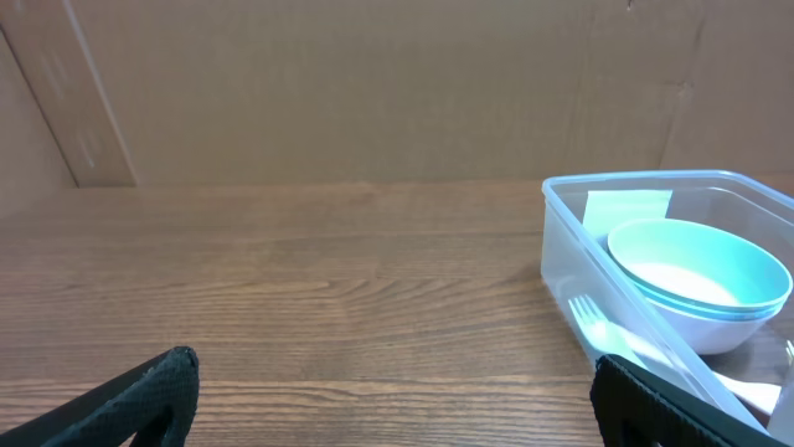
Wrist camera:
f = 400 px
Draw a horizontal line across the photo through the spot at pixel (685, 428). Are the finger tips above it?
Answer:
Yes.
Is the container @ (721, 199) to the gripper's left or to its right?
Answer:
Confirmed: right.
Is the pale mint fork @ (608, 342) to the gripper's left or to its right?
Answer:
Confirmed: right.
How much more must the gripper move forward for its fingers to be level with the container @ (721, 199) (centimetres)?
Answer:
Roughly 26.8 cm.
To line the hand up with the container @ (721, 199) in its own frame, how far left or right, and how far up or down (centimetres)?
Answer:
In the gripper's own frame, pointing the fingers straight at the container @ (721, 199) calls for a shift of 29.6 cm to the right and 6.7 cm down.
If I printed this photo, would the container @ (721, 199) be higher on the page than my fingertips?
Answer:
Yes.
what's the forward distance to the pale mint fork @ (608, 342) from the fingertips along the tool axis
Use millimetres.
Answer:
141 mm from the fingertips.
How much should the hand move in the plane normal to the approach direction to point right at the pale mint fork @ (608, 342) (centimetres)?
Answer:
Move 14.5 cm to the right and 12.1 cm down.
